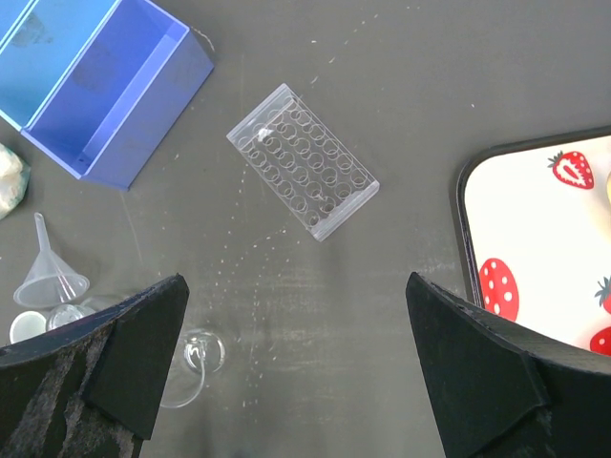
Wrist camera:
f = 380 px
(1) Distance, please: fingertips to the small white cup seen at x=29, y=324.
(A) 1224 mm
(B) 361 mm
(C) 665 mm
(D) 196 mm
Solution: B
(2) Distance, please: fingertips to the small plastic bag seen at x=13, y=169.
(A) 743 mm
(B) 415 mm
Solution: B
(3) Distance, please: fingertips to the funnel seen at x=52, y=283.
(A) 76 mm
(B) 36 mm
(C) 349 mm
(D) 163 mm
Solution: C
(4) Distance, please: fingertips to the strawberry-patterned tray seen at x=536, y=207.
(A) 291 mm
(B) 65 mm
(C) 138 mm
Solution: A
